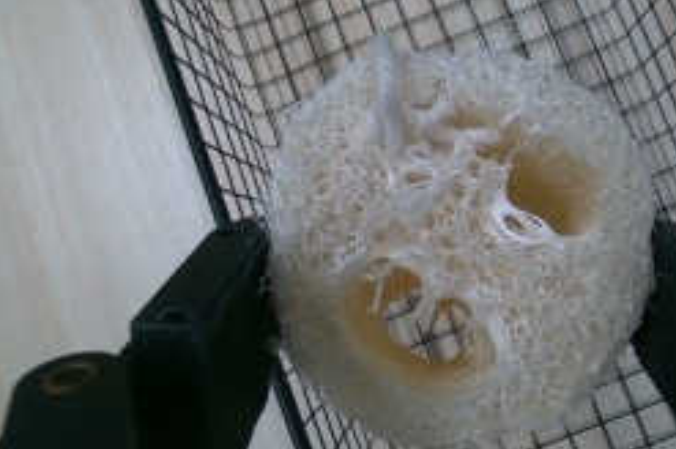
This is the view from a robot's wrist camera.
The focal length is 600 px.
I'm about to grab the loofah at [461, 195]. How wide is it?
That'd be about 5.6 cm.
